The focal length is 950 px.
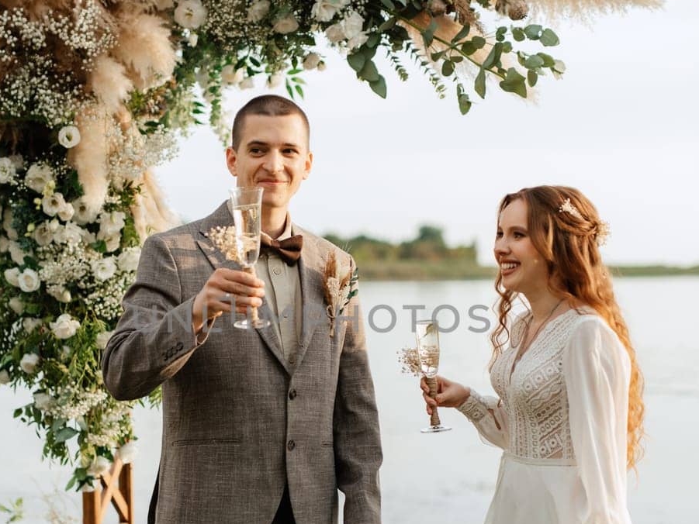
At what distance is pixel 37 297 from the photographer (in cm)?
308

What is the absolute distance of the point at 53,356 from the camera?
309 centimetres

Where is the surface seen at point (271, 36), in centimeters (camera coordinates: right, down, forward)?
(-26, -74, 317)

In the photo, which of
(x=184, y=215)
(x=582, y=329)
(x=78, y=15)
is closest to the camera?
(x=582, y=329)

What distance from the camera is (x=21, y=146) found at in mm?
3100

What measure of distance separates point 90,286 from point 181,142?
0.63m

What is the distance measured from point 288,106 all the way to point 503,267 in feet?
2.38

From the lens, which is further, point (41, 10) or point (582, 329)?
point (41, 10)

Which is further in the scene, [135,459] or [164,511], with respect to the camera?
[135,459]

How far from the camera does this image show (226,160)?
8.85 feet

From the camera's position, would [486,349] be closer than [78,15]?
No

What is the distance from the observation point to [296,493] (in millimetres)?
2455

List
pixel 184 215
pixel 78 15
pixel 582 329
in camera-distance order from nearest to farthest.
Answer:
pixel 582 329 → pixel 78 15 → pixel 184 215

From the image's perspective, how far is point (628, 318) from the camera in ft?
8.60

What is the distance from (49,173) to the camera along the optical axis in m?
3.02

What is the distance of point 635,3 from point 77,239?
1885mm

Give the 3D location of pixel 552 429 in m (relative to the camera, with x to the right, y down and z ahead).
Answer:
(0.52, 0.43, 2.45)

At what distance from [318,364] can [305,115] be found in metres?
0.69

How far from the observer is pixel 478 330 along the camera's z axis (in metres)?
2.96

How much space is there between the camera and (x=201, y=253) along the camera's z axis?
255 cm

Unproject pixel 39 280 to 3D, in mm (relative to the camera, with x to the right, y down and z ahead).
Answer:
(-996, 58, 3032)

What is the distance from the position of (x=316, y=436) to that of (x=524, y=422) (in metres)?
0.55

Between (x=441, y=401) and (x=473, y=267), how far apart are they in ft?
10.2
